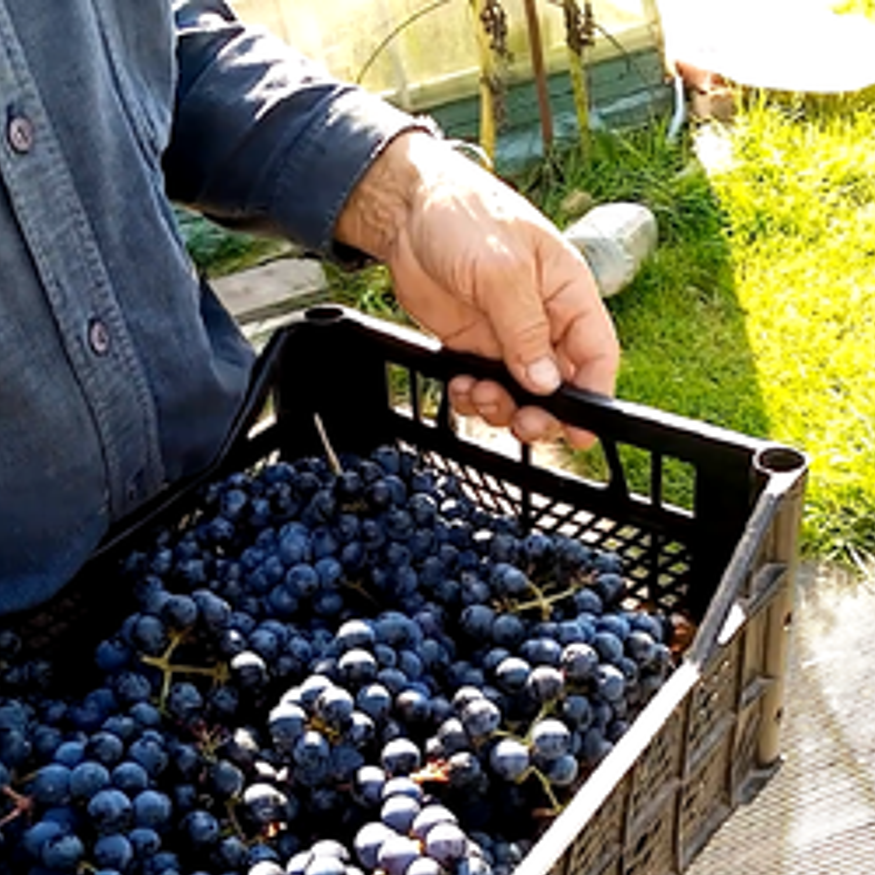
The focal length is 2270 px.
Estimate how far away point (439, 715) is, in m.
1.053
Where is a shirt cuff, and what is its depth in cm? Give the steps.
Location: (334, 169)
Endpoints: (299, 243), (372, 96)
Apparent span = √((372 - 299)² + (243 - 96)²) = 164 px
True span ≈ 9.0 cm
Distance = focal length · true span / apparent span = 2270 · 9.0 / 164 = 124.6 cm
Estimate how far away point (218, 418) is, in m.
1.241
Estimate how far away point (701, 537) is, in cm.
118.8
